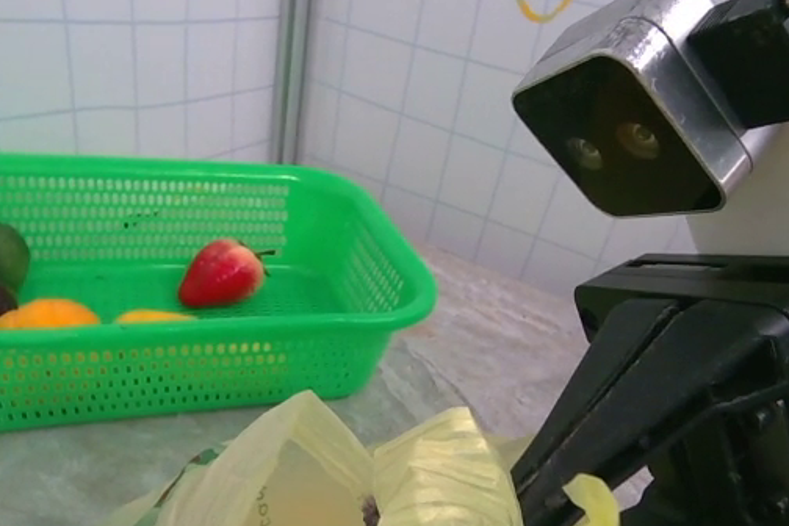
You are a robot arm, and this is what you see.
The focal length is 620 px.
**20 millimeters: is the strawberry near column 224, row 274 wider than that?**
yes

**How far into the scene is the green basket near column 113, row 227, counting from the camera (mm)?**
539 millimeters

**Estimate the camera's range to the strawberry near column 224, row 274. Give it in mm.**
511 millimeters

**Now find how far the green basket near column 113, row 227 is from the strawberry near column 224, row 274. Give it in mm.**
119 millimeters

